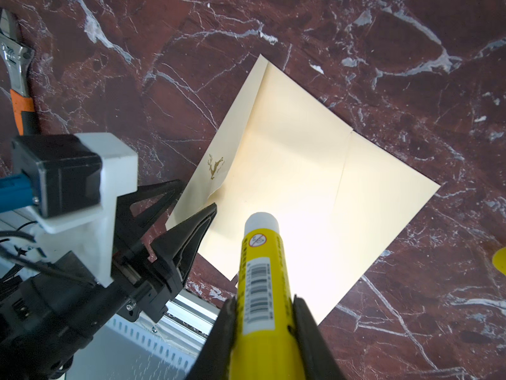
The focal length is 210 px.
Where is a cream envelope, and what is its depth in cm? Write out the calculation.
Pixel: (309, 171)
Endpoints: (211, 142), (374, 261)
Apparent size = √((374 − 211)² + (261 − 142)²) = 202 px
Physical size ≈ 21.4 cm
Depth = focal length × physical size / apparent size = 210 × 21.4 / 202 = 22.2 cm
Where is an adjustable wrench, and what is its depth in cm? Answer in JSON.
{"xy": [17, 72], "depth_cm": 26.3}
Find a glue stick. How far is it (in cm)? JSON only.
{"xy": [262, 263], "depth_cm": 9.1}
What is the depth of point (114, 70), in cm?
24.3
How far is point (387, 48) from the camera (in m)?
0.182
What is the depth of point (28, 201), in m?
0.105
